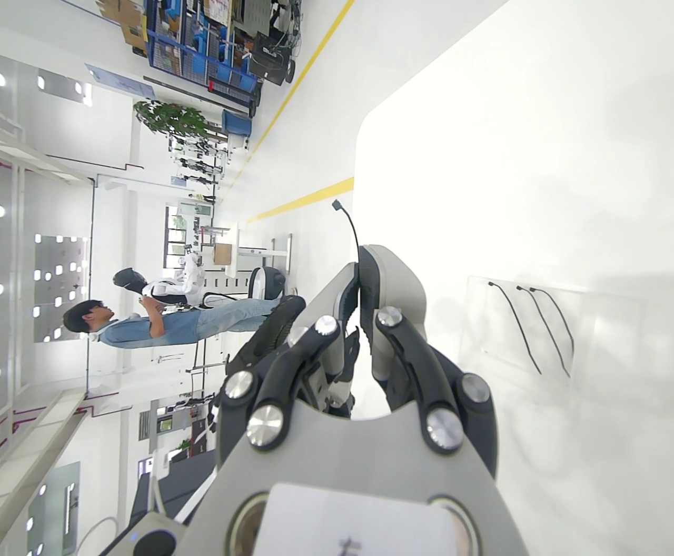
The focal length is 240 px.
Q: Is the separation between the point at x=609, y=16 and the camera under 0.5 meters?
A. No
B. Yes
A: B
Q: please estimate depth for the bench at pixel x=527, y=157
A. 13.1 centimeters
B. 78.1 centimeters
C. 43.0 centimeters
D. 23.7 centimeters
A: D
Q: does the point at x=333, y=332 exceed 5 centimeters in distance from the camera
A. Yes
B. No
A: A
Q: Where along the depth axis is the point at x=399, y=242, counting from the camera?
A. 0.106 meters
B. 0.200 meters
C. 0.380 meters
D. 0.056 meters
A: C
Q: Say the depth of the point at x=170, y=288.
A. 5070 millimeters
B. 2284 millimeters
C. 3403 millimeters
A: B
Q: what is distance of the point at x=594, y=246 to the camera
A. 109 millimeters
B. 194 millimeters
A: B
